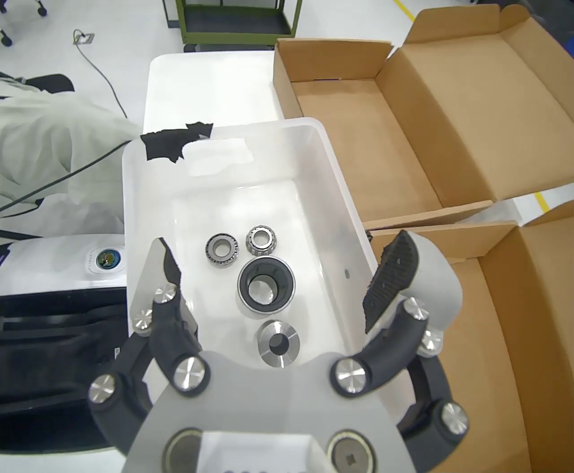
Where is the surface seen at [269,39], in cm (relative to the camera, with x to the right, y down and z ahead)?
(-6.3, -105.2, 115.2)

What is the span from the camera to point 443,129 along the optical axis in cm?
29.7

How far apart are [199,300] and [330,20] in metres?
2.061

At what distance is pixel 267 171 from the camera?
0.925 feet

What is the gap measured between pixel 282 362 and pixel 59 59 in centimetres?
186.0

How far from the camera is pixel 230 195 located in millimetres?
288

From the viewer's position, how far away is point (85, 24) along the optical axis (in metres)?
1.204

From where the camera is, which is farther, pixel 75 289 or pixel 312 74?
pixel 75 289

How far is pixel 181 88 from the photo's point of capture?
0.347m

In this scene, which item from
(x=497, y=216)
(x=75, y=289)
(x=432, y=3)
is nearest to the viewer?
(x=497, y=216)

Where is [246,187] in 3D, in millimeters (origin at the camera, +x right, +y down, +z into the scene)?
(-47, -55, 294)

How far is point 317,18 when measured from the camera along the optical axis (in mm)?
1460

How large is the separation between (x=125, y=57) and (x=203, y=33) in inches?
18.63

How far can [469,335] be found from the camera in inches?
9.70

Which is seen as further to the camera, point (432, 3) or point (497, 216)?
point (432, 3)

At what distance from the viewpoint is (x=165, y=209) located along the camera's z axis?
0.884 ft

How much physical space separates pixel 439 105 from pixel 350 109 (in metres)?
0.133

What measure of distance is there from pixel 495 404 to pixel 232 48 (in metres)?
1.721

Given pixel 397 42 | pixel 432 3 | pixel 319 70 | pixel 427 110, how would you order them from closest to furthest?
pixel 427 110 → pixel 319 70 → pixel 397 42 → pixel 432 3

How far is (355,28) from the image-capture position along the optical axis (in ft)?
4.853

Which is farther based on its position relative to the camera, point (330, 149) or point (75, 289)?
point (75, 289)

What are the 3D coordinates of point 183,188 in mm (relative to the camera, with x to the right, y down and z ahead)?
(-126, -50, 277)

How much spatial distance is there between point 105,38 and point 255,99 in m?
1.599
